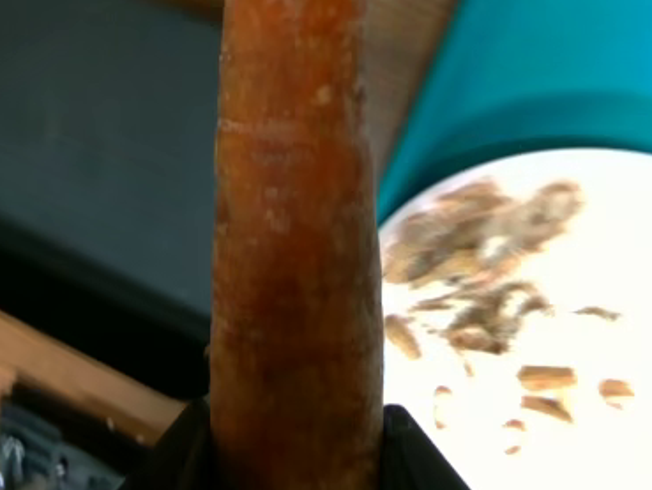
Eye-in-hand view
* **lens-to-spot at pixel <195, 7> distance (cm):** 23
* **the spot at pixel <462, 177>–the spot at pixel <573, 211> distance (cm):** 4
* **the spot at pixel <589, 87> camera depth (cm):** 21
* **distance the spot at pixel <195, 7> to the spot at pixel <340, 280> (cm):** 20
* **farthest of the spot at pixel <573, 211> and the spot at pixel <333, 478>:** spot at pixel <573, 211>
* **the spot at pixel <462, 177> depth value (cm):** 22
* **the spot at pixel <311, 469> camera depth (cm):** 7
